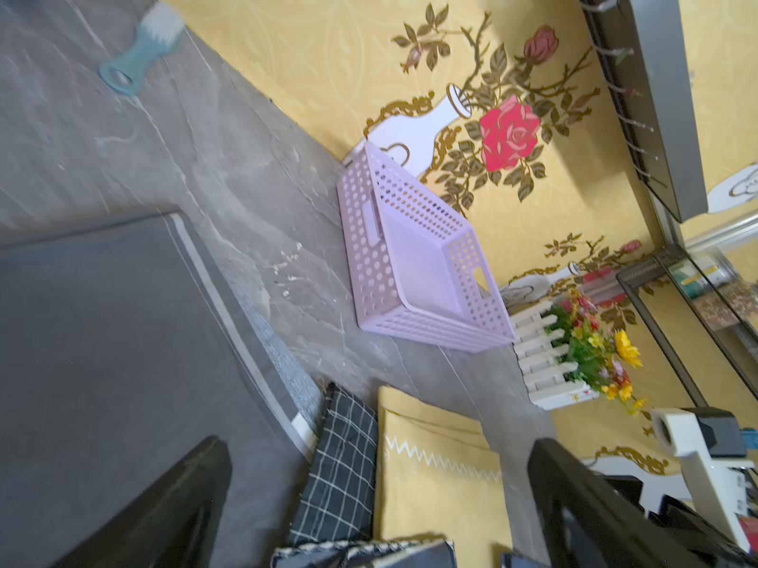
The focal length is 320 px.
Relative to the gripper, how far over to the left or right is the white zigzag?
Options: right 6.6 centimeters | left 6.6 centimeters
right 6.6 centimeters
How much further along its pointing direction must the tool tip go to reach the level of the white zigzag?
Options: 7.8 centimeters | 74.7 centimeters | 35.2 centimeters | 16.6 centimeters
16.6 centimeters
